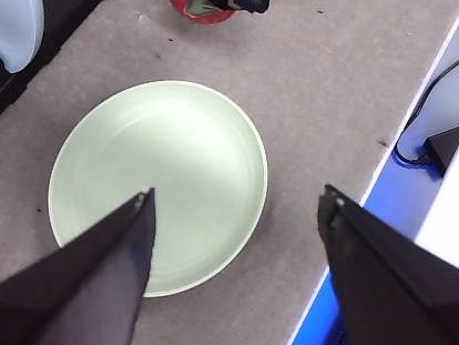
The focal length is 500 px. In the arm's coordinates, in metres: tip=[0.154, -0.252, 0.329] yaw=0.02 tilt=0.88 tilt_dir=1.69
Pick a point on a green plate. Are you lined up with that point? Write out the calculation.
Green plate: pixel (177, 139)
Where the gripper would land, going straight down: (288, 331)
Offset right in the picture ≈ -0.098 m
Offset up in the picture ≈ 0.170 m
Picture right, in the arm's axes = (cos(yaw), sin(yaw)) = (cos(0.02), sin(0.02)) = (1.000, 0.020)
Picture up, in the arm's axes = (-sin(yaw), cos(yaw)) = (-0.020, 1.000)
Move = offset right · picture right + offset up · picture up = -0.098 · (1.000, 0.020) + 0.170 · (-0.020, 1.000) = (-0.101, 0.168) m
Target = tip + move = (0.154, -0.252) + (-0.101, 0.168) = (0.053, -0.084) m
Length of the move = √((-0.101)² + 0.168²) = 0.196 m
Lined up (within 0.02 m)? 0.196 ≥ 0.02, so no
